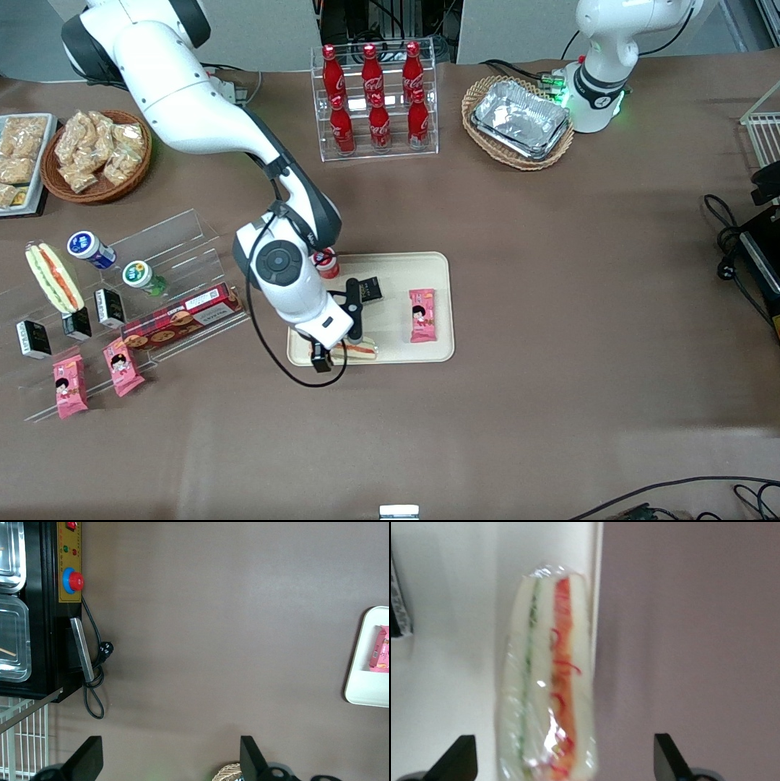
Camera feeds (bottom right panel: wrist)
**Along the viewing direction, how far away is the sandwich seen at column 545, row 688 (cm)?**
17.2 centimeters

**Tell me the sideways distance I'd have to cover to line up with the sandwich seen at column 545, row 688. Report lengths in cm.**
left by 1.4 centimeters

**Up or down relative to the camera picture to get the arm pointing at the sandwich seen at column 545, row 688?**
up

